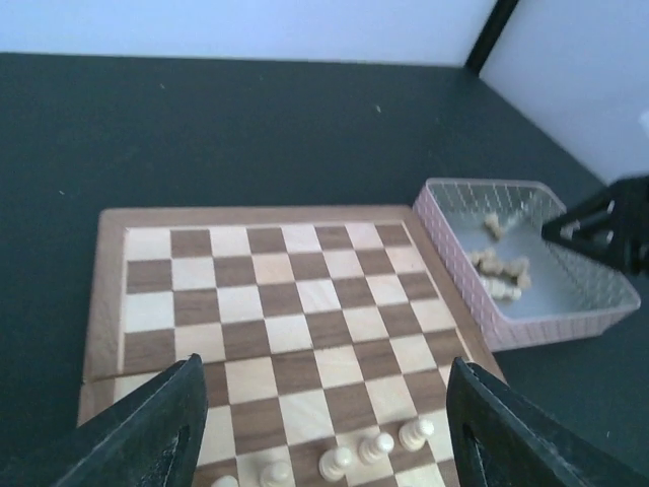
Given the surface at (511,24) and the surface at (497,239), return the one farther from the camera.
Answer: The surface at (511,24).
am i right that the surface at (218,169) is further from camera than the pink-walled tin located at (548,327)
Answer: Yes.
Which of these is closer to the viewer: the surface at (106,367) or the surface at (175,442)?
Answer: The surface at (175,442).
